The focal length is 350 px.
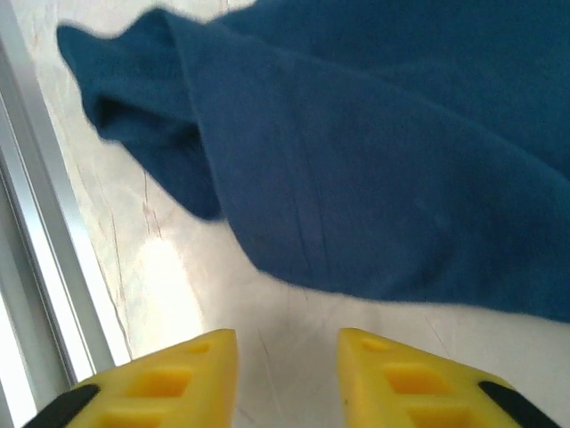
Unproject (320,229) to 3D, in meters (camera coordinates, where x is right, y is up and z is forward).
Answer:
(0.012, -0.004, 0.107)

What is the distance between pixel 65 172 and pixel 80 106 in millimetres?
26

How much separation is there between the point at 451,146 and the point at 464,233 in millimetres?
27

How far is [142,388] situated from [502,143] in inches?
4.64

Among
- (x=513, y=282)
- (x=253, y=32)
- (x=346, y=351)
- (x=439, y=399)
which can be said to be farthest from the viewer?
(x=253, y=32)

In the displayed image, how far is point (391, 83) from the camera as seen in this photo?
0.118 metres

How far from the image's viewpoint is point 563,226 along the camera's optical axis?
99mm

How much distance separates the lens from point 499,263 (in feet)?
0.340

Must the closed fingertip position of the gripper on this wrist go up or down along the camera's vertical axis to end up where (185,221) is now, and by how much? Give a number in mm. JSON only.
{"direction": "up", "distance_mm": 33}

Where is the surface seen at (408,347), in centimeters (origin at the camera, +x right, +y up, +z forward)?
(2.8, -2.9, 7.7)

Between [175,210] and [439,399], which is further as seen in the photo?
[175,210]

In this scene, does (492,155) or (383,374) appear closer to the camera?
(383,374)

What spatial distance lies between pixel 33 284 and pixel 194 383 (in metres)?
0.093

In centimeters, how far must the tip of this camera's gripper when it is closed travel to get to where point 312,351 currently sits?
2.5

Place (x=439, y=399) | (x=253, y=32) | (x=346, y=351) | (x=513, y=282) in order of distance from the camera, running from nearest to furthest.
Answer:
1. (x=439, y=399)
2. (x=346, y=351)
3. (x=513, y=282)
4. (x=253, y=32)

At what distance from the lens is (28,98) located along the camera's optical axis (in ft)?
0.438

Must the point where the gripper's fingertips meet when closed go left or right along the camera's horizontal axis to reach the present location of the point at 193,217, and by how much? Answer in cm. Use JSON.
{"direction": "left", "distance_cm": 3.2}

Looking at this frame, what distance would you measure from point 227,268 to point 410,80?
89mm

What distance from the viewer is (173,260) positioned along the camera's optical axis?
12.2 centimetres

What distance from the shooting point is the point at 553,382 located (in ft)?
0.355

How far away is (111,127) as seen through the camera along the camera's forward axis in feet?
0.372

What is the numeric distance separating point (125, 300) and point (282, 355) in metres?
0.057

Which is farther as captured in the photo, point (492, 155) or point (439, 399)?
point (492, 155)

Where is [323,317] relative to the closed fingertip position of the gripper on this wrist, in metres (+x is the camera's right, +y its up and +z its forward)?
(0.013, 0.001, 0.022)

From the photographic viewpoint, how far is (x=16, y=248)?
0.414 feet

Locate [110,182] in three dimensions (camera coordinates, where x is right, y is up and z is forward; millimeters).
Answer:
(-62, 12, 127)

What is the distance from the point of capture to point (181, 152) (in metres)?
0.118
